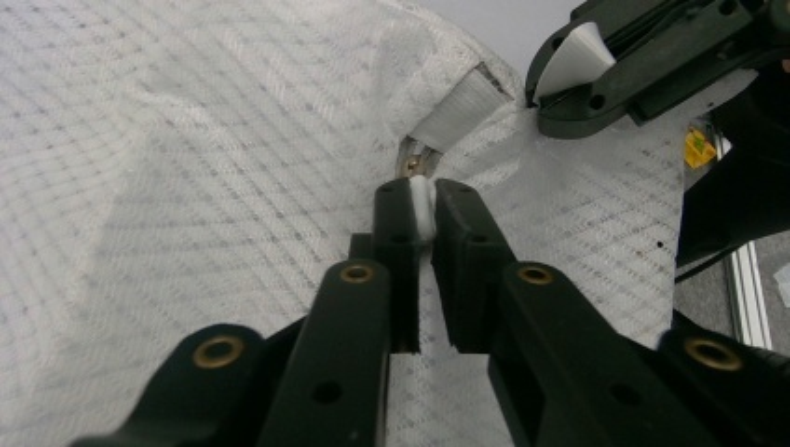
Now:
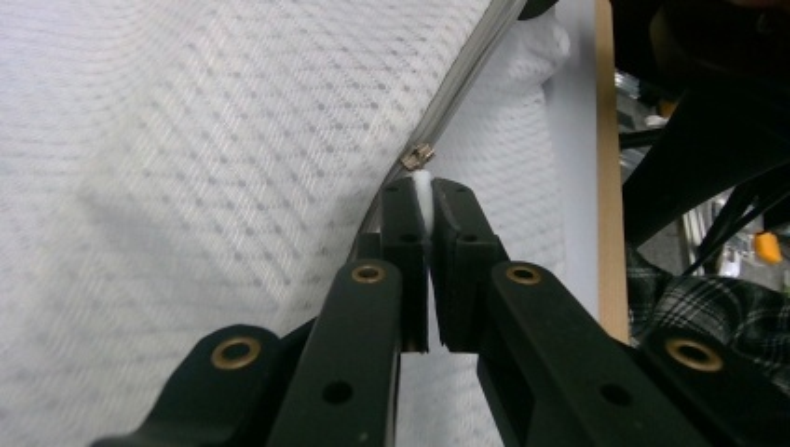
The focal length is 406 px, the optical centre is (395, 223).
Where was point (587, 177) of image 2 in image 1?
hidden
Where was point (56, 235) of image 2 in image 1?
out of view
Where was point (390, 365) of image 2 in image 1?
on the gripper
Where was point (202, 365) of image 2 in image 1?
on the gripper
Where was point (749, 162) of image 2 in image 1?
out of view
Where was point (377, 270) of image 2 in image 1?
on the gripper
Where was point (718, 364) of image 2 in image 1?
on the gripper
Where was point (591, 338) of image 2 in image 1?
on the gripper
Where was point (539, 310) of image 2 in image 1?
on the gripper
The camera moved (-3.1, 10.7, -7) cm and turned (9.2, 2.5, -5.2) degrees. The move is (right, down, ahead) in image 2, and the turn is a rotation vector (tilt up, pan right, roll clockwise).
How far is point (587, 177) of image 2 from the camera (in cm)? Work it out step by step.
Match in image 1: hidden, so can't triangulate
Estimated depth ≈ 21.2 cm
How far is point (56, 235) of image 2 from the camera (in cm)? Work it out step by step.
Match in image 1: out of view, so can't triangulate
Estimated depth ≈ 11.8 cm
